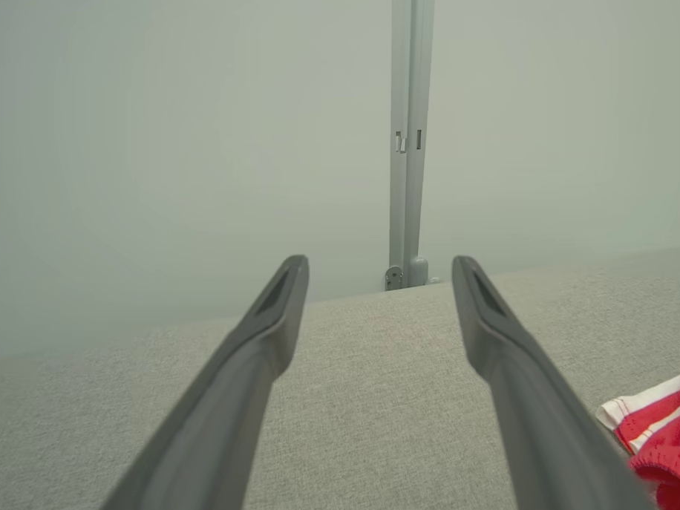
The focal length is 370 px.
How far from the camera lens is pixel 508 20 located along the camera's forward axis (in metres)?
0.568

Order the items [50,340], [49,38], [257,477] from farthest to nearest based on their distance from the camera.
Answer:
[50,340] → [49,38] → [257,477]

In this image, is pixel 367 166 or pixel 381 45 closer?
pixel 381 45

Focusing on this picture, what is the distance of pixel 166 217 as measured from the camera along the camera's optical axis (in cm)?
60.9

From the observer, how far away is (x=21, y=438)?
269mm

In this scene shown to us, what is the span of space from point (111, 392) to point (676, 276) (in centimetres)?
61.8

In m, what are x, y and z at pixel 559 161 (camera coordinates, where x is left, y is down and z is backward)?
(-0.447, -0.191, -0.696)

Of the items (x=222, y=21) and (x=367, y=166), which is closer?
(x=222, y=21)

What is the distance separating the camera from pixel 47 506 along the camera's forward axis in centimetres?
22.0

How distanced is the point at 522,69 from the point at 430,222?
1.039 feet

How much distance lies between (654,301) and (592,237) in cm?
51.2

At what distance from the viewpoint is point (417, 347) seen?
12.64 inches

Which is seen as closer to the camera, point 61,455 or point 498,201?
point 61,455

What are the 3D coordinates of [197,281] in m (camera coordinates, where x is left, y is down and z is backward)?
(0.251, 0.047, -0.668)

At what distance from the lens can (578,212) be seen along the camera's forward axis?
760 mm

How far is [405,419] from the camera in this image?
0.829 ft

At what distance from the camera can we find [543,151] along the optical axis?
681 mm

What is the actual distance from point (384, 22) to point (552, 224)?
1.780ft

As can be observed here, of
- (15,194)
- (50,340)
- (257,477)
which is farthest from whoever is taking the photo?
(50,340)

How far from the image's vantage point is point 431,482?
0.213 m

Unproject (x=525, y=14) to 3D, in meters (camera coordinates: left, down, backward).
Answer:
(-0.311, -0.405, -0.567)

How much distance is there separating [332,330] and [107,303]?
0.494 m

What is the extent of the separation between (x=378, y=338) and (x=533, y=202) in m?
0.571
